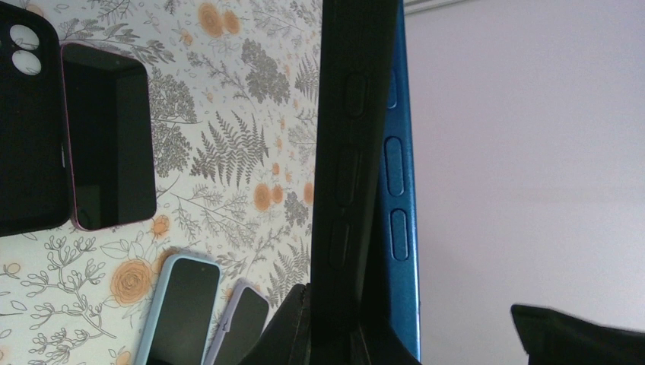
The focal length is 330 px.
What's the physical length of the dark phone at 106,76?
14.5cm
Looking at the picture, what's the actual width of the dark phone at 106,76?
6.7cm
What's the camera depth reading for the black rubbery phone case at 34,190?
22.7cm
